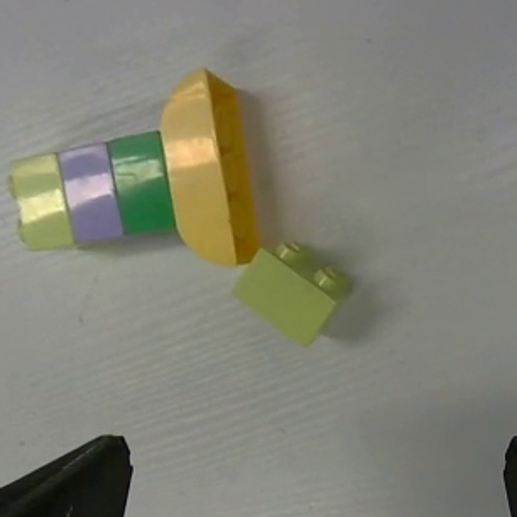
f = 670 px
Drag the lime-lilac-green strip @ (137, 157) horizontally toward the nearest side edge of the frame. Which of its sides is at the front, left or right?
left

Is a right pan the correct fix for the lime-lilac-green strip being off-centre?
no

